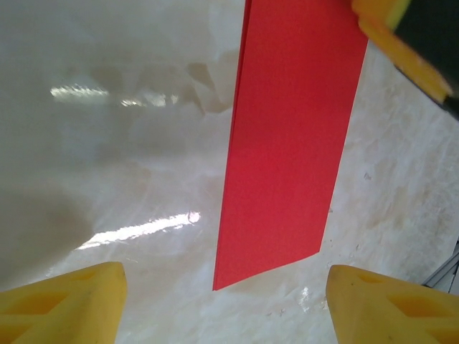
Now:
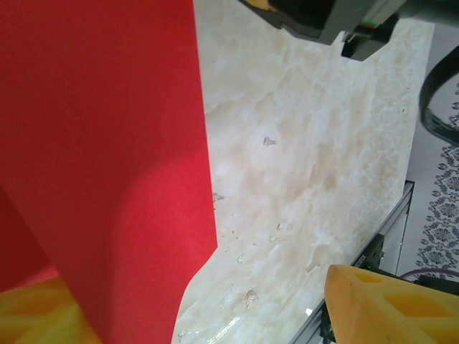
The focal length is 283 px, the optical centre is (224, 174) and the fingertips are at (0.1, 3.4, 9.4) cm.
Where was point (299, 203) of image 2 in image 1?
[374, 232]
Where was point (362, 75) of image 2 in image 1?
[439, 136]
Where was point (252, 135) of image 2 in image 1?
[359, 170]
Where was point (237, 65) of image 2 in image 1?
[363, 118]
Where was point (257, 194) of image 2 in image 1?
[351, 216]
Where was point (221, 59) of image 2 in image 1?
[356, 113]
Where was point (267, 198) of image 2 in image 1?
[356, 221]
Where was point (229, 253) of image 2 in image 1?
[324, 256]
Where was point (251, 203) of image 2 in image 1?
[346, 222]
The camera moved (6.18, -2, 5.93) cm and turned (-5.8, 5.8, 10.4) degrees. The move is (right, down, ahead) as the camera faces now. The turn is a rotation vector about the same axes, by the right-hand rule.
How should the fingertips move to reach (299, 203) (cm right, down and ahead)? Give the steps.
Match in image 1: (374, 232)
Lens distortion: small
With the camera's turn undone = (374, 232) rotated by (5.8, -5.8, -10.4) degrees = (343, 177)
Shift in x = 343 - 299 = 44 px
Pixels from centre = 343 - 224 = 119 px
Depth = (focal length × move right - pixels from centre × move ahead) / shift = (283 × 6.18 - 119 × 5.93) / 44 = (1748.94 - 705.67) / 44 = 1043.27 / 44 = 23.7 cm
Right of the camera = (x - centre x) × depth / focal length = (299 - 224) × 23.7 / 283 = 6.3 cm
Down from the camera = (y - centre y) × depth / focal length = (203 - 174) × 23.7 / 283 = 2.4 cm
From the fingertips = (right, down, depth) - fingertips = (6.3, 2.4, 23.7) - (0.1, 3.4, 9.4) = (6.2, -1.0, 14.3) cm
Between the fingers? no
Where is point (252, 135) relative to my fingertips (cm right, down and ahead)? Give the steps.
Match in image 1: (359, 170)
Lens distortion: small
With the camera's turn undone = (359, 170) rotated by (5.8, -5.8, -10.4) degrees = (321, 121)
Shift in x = 321 - 252 = 69 px
Pixels from centre = 321 - 224 = 97 px
Depth = (focal length × move right - pixels from centre × move ahead) / shift = (283 × 6.18 - 97 × 5.93) / 69 = (1748.94 - 575.21) / 69 = 1173.73 / 69 = 17.0 cm
Right of the camera = (x - centre x) × depth / focal length = (252 - 224) × 17.0 / 283 = 1.7 cm
Down from the camera = (y - centre y) × depth / focal length = (135 - 174) × 17.0 / 283 = -2.3 cm
From the fingertips = (right, down, depth) - fingertips = (1.7, -2.3, 17.0) - (0.1, 3.4, 9.4) = (1.6, -5.7, 7.6) cm
Between the fingers? no
